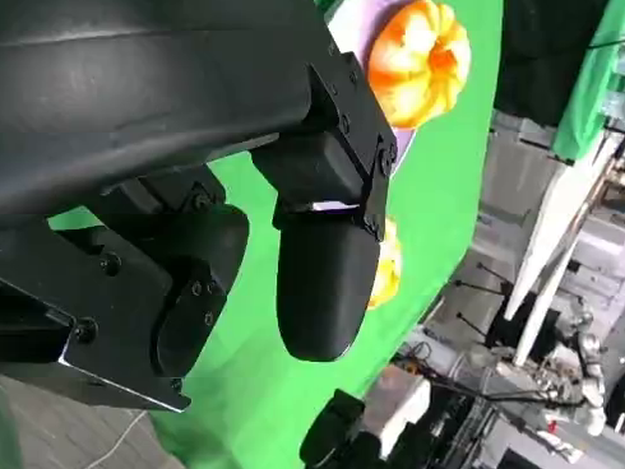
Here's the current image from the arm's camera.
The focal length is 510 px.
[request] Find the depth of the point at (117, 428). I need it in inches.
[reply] 47.3 inches
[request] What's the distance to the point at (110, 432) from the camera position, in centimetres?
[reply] 118.2 centimetres
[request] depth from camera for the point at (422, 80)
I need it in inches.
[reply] 16.6 inches
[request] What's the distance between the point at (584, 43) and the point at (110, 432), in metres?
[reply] 1.327 metres
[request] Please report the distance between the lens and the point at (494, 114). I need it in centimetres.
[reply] 117.3 centimetres
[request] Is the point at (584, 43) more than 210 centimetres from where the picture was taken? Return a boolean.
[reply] False
